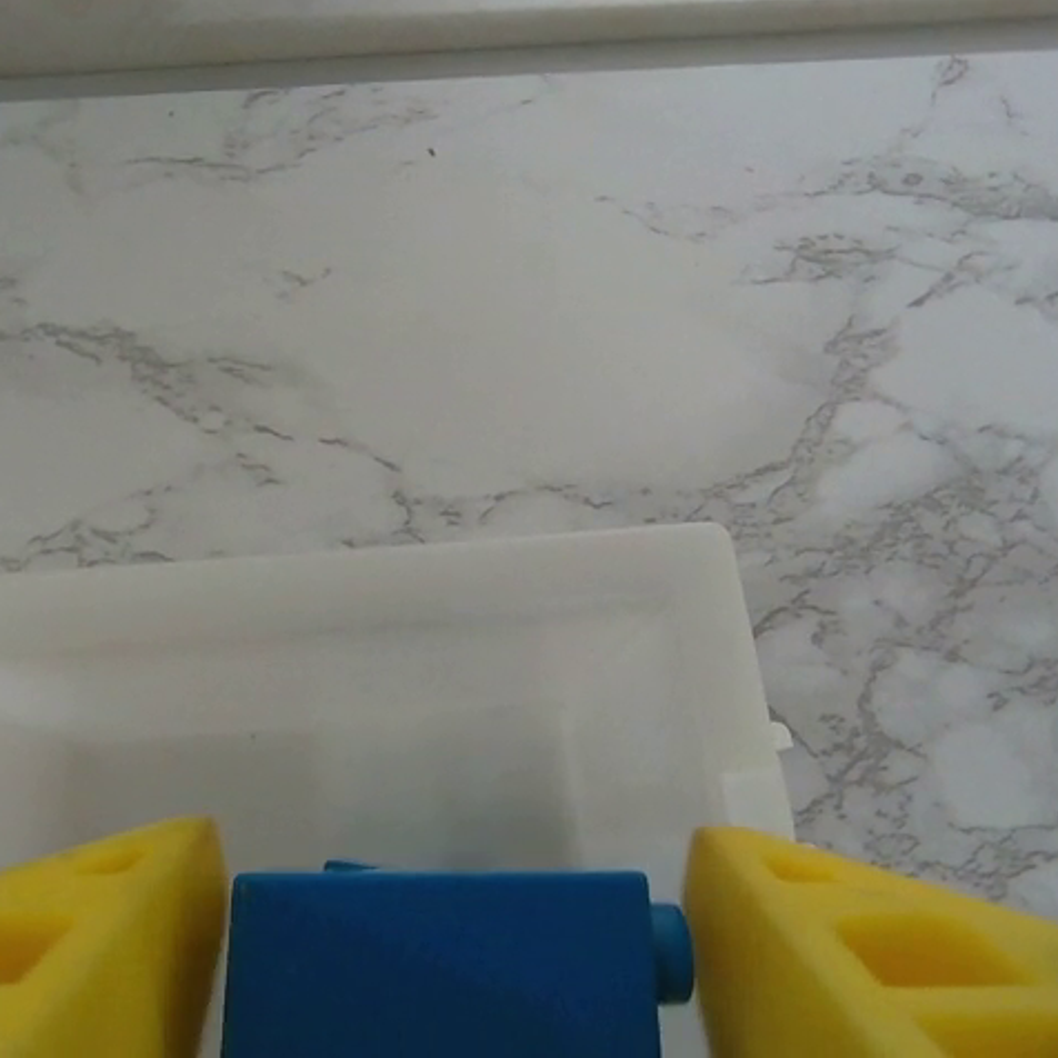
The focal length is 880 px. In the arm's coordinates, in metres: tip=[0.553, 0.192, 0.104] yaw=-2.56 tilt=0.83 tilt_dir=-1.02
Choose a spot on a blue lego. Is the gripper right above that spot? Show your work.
Blue lego: at (441, 965)
Spot straight below the gripper: (456, 869)
Offset right in the picture ≈ -0.001 m
Offset up in the picture ≈ -0.009 m
Picture right, in the arm's axes = (cos(yaw), sin(yaw)) = (cos(-2.56), sin(-2.56)) = (-0.836, -0.549)
Picture up, in the arm's axes = (-sin(yaw), cos(yaw)) = (0.549, -0.836)
Move = offset right · picture right + offset up · picture up = -0.001 · (-0.836, -0.549) + (-0.009) · (0.549, -0.836) = (-0.004, 0.008) m
Target = tip + move = (0.553, 0.192) + (-0.004, 0.008) = (0.549, 0.200) m
Length of the move = √((-0.004)² + 0.008²) = 0.009 m
Lined up (within 0.02 m)? 0.009 < 0.02, so yes
